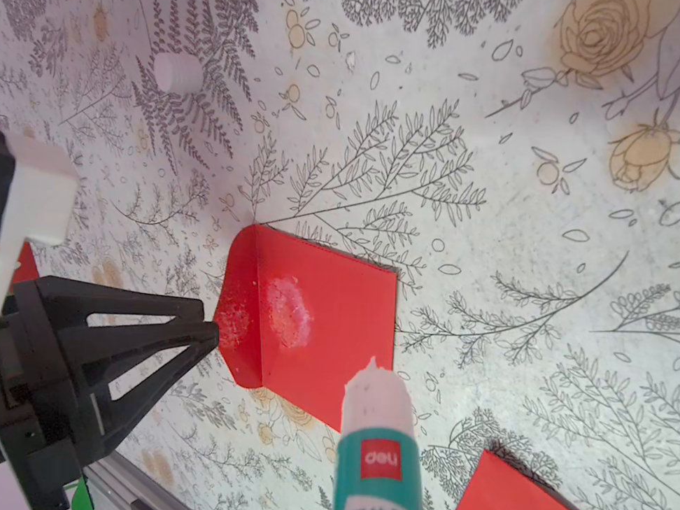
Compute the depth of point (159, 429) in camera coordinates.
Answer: 50.1 centimetres.
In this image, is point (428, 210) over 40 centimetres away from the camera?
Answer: No.
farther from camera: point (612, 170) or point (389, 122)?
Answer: Point (389, 122).
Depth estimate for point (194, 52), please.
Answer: 31.0 centimetres.
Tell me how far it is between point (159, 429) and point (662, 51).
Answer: 51.6 centimetres.
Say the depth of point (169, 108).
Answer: 34.5 centimetres.
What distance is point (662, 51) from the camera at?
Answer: 14.3 centimetres.
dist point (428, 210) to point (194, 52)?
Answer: 18.7 centimetres.
